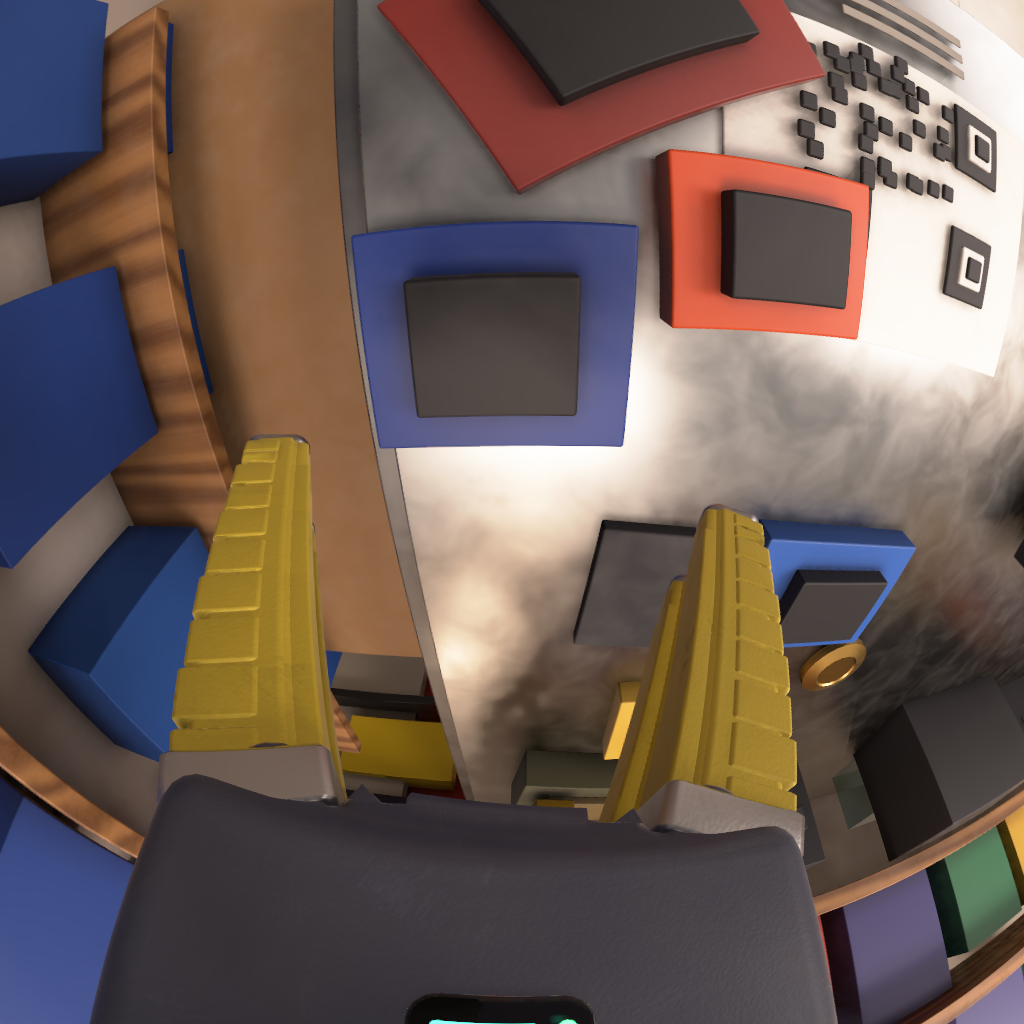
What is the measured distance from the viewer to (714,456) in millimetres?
302

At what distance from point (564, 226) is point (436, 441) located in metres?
0.143

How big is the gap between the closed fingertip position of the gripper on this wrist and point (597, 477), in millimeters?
182

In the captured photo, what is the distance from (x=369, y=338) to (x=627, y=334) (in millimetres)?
141

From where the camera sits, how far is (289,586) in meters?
0.079

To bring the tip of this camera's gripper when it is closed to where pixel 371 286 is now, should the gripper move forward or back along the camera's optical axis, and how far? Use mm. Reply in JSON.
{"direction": "forward", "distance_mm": 72}

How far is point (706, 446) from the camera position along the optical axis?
0.298 metres

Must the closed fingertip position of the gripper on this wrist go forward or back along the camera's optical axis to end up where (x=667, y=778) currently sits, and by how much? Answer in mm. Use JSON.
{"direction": "back", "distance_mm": 87}

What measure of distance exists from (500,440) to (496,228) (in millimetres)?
122

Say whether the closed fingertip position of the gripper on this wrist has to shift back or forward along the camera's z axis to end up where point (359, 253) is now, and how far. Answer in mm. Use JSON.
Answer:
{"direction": "forward", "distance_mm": 62}

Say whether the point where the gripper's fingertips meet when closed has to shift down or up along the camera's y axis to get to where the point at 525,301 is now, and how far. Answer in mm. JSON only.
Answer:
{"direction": "up", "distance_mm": 106}

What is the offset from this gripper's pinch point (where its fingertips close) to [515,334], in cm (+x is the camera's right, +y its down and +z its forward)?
(0.5, -9.2, 7.0)

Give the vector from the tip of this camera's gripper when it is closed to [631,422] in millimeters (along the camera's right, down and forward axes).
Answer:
(81, -63, 144)

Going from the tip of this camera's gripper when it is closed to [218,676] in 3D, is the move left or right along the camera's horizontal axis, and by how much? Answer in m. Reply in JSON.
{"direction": "left", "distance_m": 0.042}

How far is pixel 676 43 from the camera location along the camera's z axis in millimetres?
125

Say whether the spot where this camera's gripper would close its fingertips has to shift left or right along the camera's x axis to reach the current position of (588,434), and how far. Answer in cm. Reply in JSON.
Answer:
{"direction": "right", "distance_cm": 4.8}

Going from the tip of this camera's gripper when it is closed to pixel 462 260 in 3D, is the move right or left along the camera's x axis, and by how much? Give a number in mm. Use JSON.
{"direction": "left", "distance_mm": 22}

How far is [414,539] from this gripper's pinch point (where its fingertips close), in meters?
0.218

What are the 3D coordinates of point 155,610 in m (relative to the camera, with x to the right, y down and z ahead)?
(-0.363, 0.100, 0.366)

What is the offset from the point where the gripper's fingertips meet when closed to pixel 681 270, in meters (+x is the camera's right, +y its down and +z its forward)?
(0.092, -0.131, 0.062)
